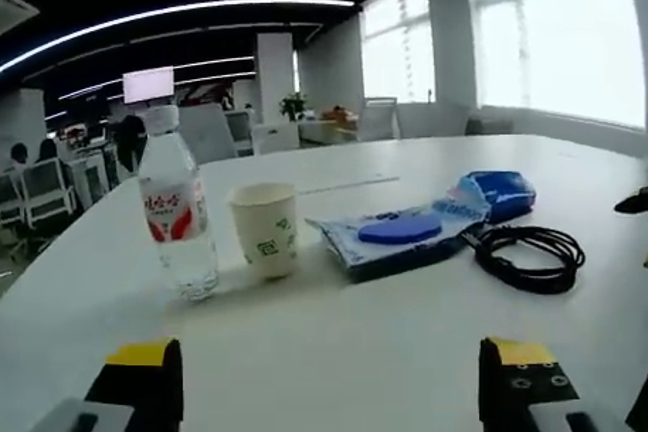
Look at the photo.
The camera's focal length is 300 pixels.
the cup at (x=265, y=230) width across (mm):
56
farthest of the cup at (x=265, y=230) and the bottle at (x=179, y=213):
cup
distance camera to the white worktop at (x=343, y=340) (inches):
8.2
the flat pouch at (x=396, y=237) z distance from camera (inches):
12.7
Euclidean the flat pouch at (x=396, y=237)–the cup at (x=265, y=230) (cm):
14.1
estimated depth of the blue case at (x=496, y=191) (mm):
425
